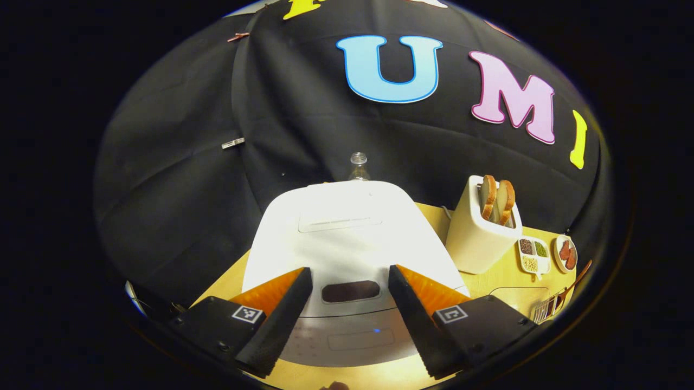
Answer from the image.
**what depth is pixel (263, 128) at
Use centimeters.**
Its depth is about 59cm.

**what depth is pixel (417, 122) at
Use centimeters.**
Its depth is about 42cm.

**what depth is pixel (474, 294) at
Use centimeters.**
Its depth is about 24cm.

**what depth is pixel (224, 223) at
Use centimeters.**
Its depth is about 65cm.

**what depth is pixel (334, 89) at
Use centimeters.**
Its depth is about 44cm.

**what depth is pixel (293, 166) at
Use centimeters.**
Its depth is about 66cm.

